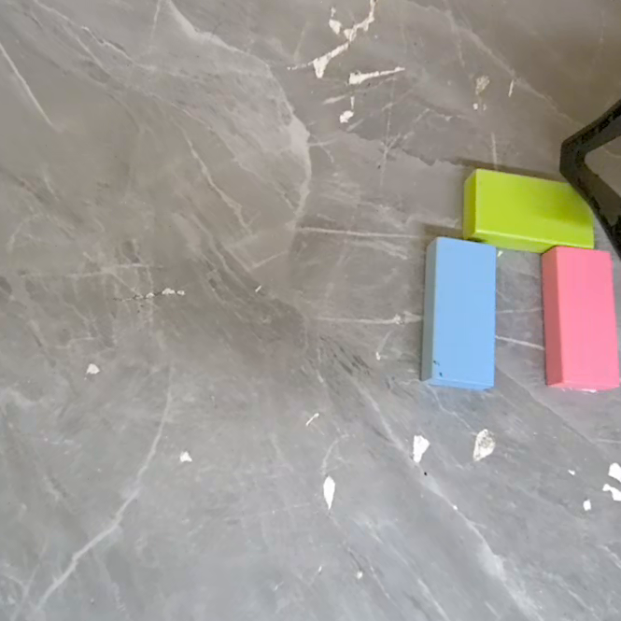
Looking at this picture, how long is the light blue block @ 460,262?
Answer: I make the light blue block @ 460,262 about 2.4 inches.
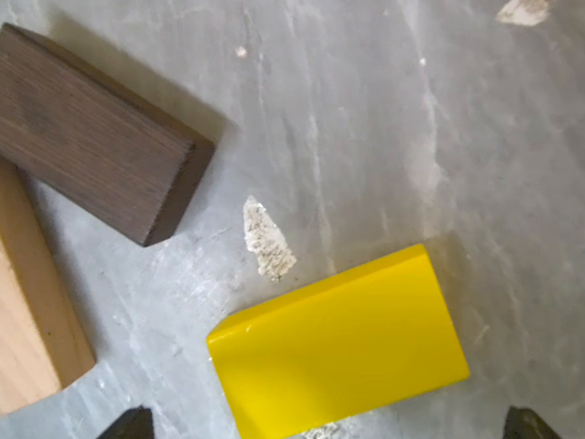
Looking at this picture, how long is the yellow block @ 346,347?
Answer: I make the yellow block @ 346,347 about 2.3 inches.
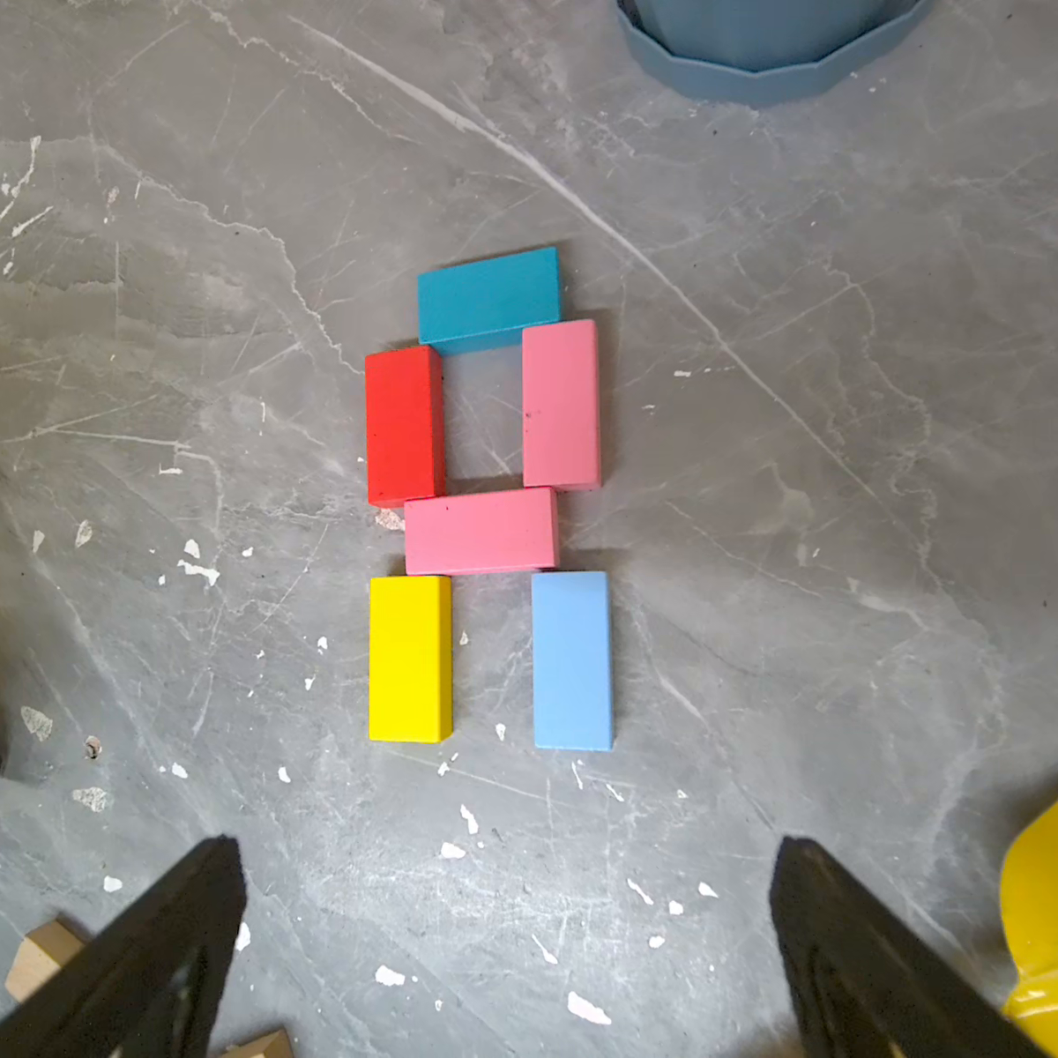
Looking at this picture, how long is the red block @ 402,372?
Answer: I make the red block @ 402,372 about 2.3 inches.
